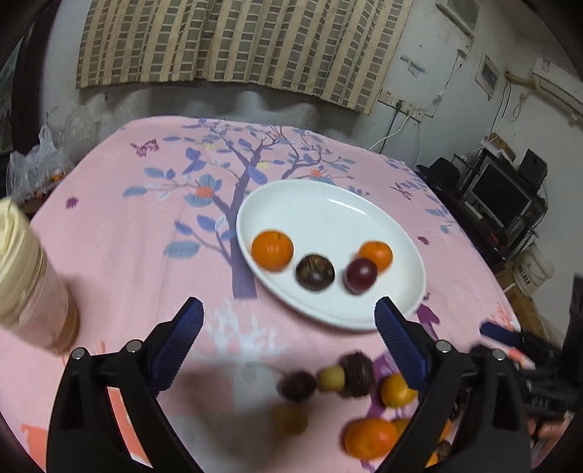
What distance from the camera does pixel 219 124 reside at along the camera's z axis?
0.510 meters

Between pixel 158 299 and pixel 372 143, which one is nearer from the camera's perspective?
pixel 158 299

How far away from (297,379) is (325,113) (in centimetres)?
111.0

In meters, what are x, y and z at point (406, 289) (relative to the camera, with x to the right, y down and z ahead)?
(0.152, 0.065, 0.258)

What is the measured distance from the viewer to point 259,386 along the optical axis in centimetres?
15.6

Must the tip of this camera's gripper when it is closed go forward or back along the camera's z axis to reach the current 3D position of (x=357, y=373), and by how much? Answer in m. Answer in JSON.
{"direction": "forward", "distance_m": 0.024}

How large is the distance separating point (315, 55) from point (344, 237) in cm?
89.9

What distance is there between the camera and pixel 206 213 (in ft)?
0.921

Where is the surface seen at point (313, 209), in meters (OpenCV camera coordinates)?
(0.039, -0.047, 0.344)

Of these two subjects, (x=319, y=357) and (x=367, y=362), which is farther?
(x=319, y=357)

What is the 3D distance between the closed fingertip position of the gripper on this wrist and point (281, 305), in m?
0.092

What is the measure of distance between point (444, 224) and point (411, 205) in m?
0.100

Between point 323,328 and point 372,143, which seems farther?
point 372,143

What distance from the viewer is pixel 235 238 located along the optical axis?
26.4 cm

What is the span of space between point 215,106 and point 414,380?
43.14 inches

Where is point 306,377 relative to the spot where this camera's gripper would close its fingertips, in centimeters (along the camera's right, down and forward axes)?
(1.5, 7.5, 2.3)

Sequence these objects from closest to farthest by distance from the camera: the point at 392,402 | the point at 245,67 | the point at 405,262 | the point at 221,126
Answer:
the point at 392,402
the point at 405,262
the point at 221,126
the point at 245,67

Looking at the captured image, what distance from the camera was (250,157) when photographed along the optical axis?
0.410m

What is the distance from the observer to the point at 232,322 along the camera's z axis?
0.191 m

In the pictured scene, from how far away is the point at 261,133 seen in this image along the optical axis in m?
0.520

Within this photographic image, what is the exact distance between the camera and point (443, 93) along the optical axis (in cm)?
88.4

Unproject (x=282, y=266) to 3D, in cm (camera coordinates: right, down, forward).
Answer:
(-0.6, 2.7, 22.6)

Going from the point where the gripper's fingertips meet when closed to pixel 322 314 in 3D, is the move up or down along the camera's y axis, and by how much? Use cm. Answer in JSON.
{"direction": "down", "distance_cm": 2.9}

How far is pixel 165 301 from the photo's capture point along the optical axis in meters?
0.183

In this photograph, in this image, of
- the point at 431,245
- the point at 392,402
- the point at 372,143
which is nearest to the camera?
the point at 392,402

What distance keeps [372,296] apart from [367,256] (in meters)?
0.050

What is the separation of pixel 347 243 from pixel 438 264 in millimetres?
198
